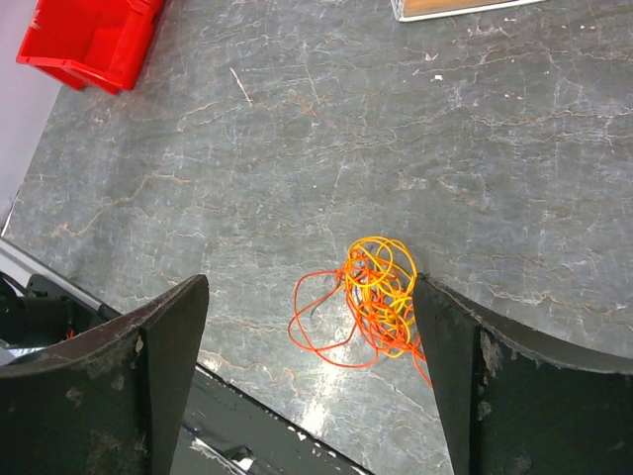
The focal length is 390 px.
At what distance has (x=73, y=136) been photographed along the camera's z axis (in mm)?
588

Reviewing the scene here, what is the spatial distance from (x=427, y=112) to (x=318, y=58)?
14.3 centimetres

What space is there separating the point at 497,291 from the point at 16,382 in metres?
0.315

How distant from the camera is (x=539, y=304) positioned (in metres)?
0.293

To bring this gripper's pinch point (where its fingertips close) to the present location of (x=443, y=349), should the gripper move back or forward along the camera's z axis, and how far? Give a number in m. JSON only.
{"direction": "back", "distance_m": 0.032}

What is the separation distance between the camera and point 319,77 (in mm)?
417

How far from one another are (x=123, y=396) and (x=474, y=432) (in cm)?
8.4

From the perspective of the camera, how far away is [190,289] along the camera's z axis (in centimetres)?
13.1

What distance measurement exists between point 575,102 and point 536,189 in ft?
0.254

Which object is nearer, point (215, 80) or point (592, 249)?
point (592, 249)

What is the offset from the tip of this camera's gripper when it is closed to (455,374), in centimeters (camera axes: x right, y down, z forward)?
(4.2, 2.0, -4.2)

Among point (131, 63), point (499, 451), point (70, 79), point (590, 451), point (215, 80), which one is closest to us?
point (590, 451)

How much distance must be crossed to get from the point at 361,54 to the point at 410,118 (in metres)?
0.096

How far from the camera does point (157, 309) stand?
10.8 centimetres

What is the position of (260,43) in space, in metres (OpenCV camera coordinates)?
(-0.065, -0.235, 0.463)

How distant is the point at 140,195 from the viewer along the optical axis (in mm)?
499

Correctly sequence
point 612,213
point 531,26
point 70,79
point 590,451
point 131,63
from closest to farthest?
1. point 590,451
2. point 612,213
3. point 531,26
4. point 131,63
5. point 70,79

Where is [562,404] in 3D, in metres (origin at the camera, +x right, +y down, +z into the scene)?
(0.040, 0.027, 0.062)

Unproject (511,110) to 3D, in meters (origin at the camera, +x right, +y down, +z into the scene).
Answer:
(0.169, -0.109, 0.328)

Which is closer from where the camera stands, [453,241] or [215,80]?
[453,241]

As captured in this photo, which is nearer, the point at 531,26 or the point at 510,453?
the point at 510,453

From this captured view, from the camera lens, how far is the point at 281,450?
35.4cm

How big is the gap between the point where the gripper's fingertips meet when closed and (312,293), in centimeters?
22.6

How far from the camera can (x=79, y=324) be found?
483 mm

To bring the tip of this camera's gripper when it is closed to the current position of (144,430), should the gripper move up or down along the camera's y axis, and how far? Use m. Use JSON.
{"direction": "down", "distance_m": 0.029}

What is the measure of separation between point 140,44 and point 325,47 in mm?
274

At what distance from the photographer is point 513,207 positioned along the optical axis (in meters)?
0.313
